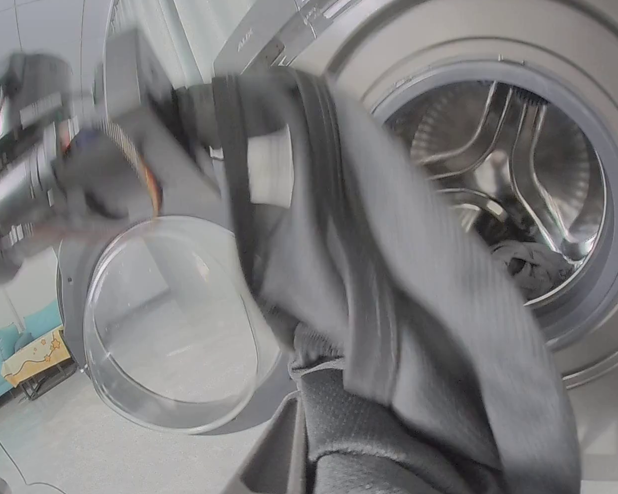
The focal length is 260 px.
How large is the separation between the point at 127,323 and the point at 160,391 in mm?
131

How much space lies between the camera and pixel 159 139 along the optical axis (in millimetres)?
79

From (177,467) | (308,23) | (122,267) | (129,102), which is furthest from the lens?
(177,467)

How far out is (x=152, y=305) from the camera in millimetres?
333

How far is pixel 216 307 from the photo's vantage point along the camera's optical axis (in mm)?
350

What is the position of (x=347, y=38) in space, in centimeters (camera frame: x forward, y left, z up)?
(23.2, -4.1, 22.3)

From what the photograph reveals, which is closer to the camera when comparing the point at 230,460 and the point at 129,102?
the point at 129,102

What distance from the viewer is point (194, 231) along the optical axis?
331 millimetres

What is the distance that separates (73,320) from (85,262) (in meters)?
0.106

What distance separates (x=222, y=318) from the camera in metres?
0.355

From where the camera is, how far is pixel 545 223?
0.390 metres

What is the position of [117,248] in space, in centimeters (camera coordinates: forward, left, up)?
(31.1, 26.7, 0.1)

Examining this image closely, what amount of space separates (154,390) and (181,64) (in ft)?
4.785

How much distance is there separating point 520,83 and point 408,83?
103 millimetres

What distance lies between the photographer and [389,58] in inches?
8.85

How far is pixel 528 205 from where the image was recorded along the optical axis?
0.398 m

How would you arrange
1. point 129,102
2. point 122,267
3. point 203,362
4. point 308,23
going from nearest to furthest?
1. point 129,102
2. point 308,23
3. point 122,267
4. point 203,362

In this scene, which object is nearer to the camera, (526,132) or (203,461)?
(526,132)

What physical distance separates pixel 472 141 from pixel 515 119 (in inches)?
3.61

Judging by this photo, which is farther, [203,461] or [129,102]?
[203,461]

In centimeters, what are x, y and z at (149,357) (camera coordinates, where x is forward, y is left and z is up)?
(34.5, 25.1, -17.1)

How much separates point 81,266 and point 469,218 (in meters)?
0.739

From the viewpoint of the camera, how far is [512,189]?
410 millimetres
